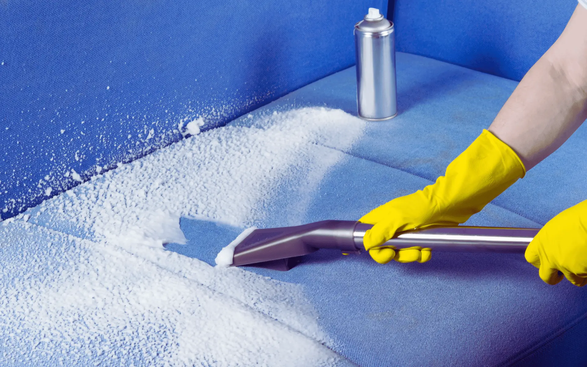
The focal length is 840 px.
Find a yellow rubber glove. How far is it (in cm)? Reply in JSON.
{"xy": [445, 198], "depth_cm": 119.1}
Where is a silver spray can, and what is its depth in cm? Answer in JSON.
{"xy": [375, 67], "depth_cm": 157.6}
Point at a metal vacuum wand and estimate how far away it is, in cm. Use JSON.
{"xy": [352, 241], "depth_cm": 116.2}
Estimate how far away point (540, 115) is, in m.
1.218
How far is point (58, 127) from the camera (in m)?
1.381
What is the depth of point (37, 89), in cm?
133.7
